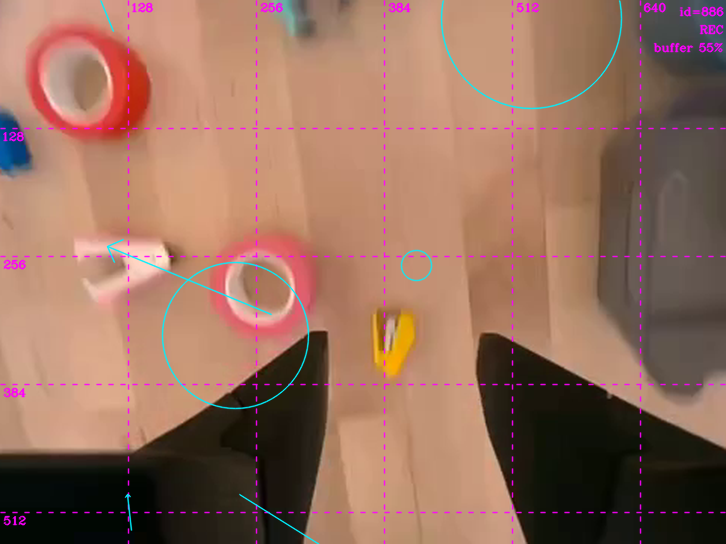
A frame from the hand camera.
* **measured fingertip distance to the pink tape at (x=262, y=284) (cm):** 22.2
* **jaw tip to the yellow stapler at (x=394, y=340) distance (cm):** 20.1
